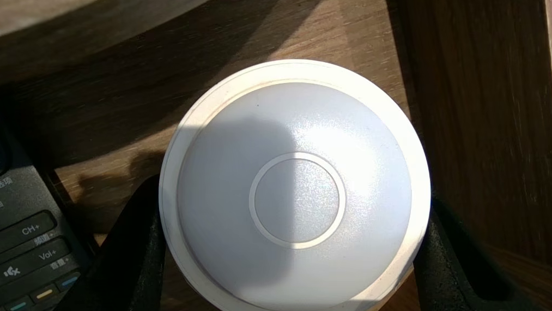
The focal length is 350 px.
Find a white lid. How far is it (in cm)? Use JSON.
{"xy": [296, 186], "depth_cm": 8.8}
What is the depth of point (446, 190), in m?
0.170
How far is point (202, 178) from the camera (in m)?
0.089
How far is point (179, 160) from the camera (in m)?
0.091
